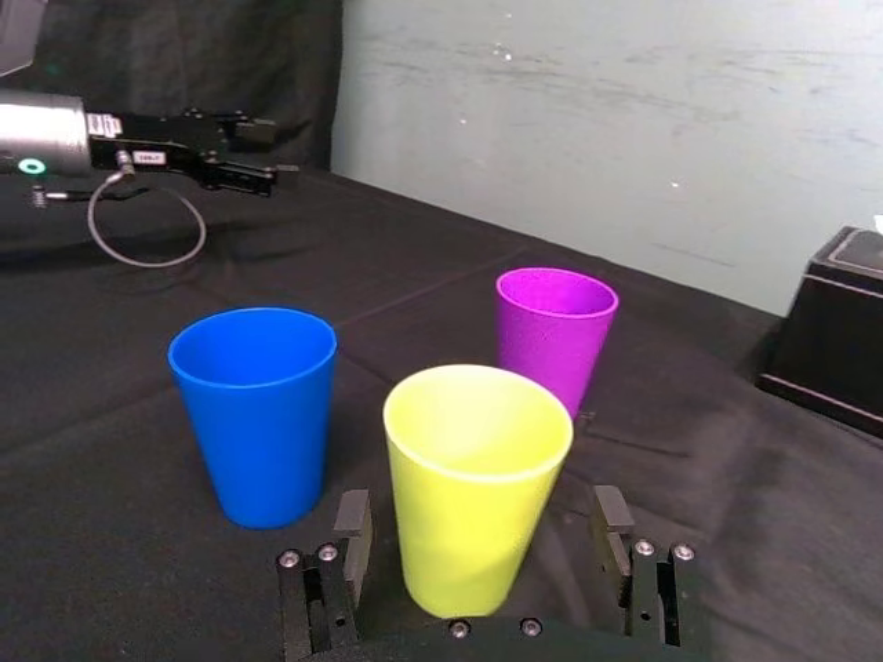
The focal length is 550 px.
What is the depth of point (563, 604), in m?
0.21
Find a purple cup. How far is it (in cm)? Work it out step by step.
Pixel: (555, 339)
Edge pixels: (499, 316), (599, 354)
Size in pixels = √((599 − 499)² + (354 − 316)²) = 107 px
Real size ≈ 5.5 cm
Distance = focal length × real size ÷ size in pixels = 550 × 5.5 ÷ 107 = 28.3 cm
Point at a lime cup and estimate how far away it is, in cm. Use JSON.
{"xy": [478, 483], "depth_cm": 15.5}
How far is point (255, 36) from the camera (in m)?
0.85
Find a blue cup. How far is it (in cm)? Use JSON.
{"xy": [255, 414], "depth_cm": 19.7}
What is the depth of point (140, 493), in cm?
24.7
